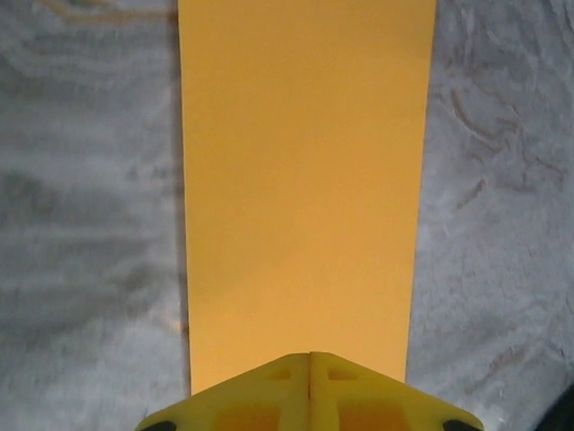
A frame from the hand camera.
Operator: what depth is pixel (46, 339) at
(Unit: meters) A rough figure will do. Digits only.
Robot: 0.09
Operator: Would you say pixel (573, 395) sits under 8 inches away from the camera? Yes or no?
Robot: No
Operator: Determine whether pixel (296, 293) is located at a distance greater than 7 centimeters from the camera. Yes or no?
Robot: Yes
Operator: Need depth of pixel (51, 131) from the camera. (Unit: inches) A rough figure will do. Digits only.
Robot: 3
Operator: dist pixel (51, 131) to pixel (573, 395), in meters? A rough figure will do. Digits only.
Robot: 0.44
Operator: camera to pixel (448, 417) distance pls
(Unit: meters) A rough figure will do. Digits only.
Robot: 0.06
